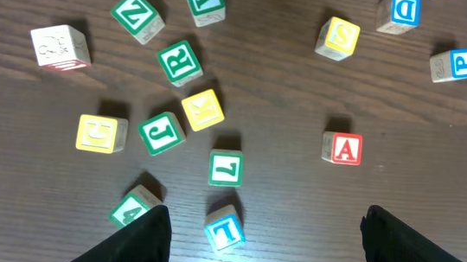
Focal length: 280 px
How much more must the gripper move forward for its fingers to be level with the cube at x=102, y=130, in cm? -> Around 14.0 centimeters.
teleop check: sideways distance from claw to the cube at x=102, y=130, in cm? -> 13.8 centimeters left.
How far is the wooden block at x=223, y=226 beyond where the jaws currently end, along the gripper axis, in cm? -> Around 11.6 centimeters.
